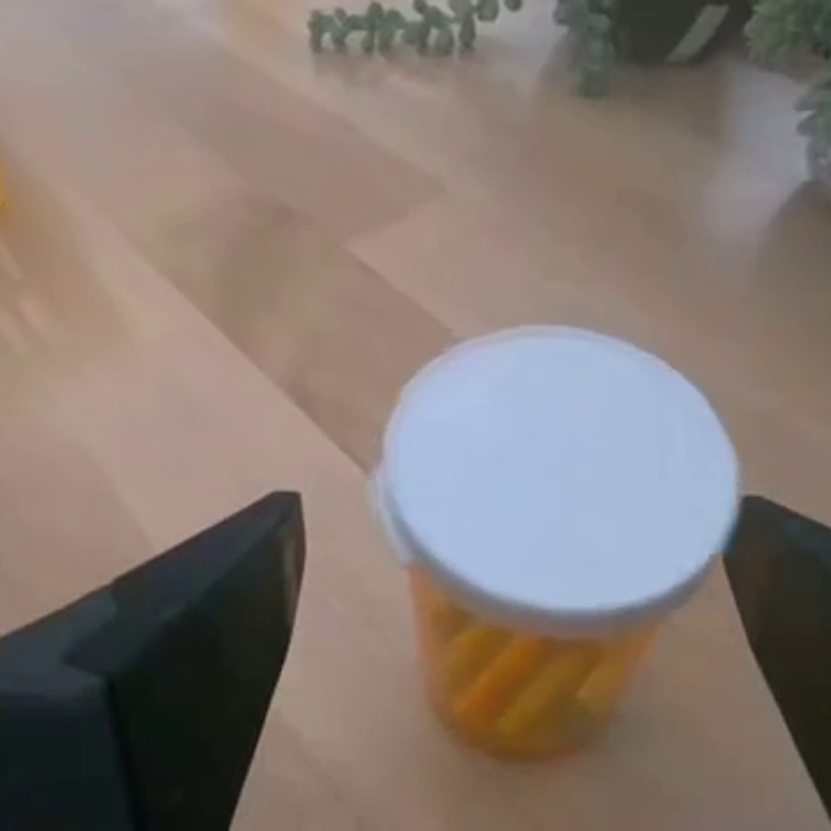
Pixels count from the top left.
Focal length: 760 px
To sit at the horizontal centre of the frame, the white cap at (555, 483) should move left.
best vertical move in the frame to get closer to the white cap at (555, 483): up
